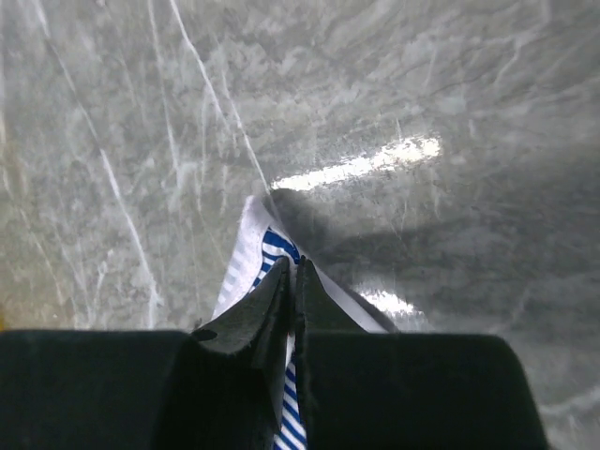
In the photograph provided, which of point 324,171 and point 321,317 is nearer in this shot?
point 321,317

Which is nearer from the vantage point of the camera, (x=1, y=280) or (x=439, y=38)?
(x=439, y=38)

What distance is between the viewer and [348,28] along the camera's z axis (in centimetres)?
13.7

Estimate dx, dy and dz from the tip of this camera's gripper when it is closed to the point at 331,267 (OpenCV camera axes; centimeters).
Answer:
(1.6, 0.1, 1.5)

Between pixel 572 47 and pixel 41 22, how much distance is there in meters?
0.282

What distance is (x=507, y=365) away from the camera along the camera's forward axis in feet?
0.105

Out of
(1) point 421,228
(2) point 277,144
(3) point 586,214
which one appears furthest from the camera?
(2) point 277,144

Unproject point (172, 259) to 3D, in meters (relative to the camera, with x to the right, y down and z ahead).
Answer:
(-0.079, 0.021, 0.216)

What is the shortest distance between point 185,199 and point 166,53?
74 millimetres

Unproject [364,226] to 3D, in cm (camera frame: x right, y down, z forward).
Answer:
(2.3, 0.1, 15.2)

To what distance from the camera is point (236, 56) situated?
164 mm

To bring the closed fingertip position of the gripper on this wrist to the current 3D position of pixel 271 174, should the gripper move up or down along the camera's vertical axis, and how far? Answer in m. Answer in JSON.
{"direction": "up", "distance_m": 0.041}

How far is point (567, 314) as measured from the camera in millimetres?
122

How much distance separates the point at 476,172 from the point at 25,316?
0.398 meters

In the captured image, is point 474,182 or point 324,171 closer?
point 474,182

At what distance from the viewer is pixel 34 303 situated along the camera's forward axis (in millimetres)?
325

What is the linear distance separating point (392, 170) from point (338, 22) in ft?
0.194

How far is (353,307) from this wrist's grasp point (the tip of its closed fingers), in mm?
33

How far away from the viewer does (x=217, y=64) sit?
0.170 m

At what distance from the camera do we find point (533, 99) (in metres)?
0.114

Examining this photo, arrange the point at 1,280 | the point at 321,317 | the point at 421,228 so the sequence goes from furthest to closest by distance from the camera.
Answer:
the point at 1,280 → the point at 421,228 → the point at 321,317

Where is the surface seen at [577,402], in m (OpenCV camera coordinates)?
(0.094, 0.062, 0.127)

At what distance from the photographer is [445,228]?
136 millimetres

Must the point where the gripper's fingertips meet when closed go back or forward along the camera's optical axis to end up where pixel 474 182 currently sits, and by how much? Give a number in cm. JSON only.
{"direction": "back", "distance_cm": 2.2}

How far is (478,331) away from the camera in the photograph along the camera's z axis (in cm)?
13.8

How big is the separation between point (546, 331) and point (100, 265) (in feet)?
0.860

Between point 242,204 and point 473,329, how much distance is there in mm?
115
